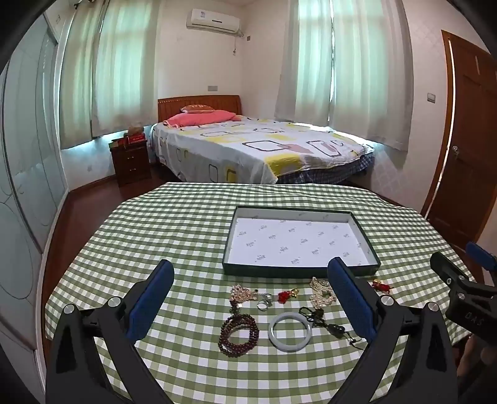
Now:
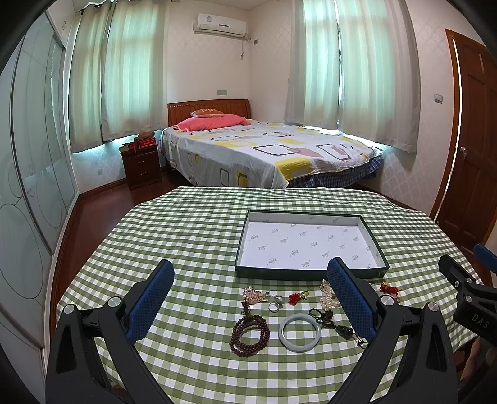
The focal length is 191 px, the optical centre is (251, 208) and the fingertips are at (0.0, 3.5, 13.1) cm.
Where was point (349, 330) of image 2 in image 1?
[341, 328]
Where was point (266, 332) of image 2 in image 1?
[255, 331]
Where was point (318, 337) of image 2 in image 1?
[309, 336]
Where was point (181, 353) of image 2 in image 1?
[169, 354]
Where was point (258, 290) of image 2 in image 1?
[246, 288]
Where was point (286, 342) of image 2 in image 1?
[276, 342]
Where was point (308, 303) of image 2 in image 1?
[298, 301]
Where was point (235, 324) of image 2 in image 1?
[223, 323]
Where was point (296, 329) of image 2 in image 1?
[286, 328]
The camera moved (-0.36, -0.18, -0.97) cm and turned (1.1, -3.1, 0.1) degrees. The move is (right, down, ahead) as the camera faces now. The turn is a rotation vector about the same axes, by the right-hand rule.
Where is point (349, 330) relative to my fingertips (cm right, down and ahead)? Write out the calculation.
In image 1: (341, 328)
Lens distortion: too large to triangulate
Depth ≈ 23.6 cm
Right of the camera ≈ 16.3 cm
Down from the camera ≈ 20.2 cm
From the fingertips = (right, down, depth) − fingertips = (16.3, 20.2, 23.6) − (0.0, 3.5, 13.1) = (16.3, 16.7, 10.5) cm
Between the fingers? no
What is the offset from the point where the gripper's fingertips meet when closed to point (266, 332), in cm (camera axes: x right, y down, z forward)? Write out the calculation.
In image 1: (255, 331)
Lens distortion: too large to triangulate
Depth ≈ 25.5 cm
Right of the camera ≈ 2.4 cm
Down from the camera ≈ 19.6 cm
From the fingertips = (right, down, depth) − fingertips = (2.4, 19.6, 25.5) − (0.0, 3.5, 13.1) = (2.4, 16.1, 12.4) cm
Between the fingers? no
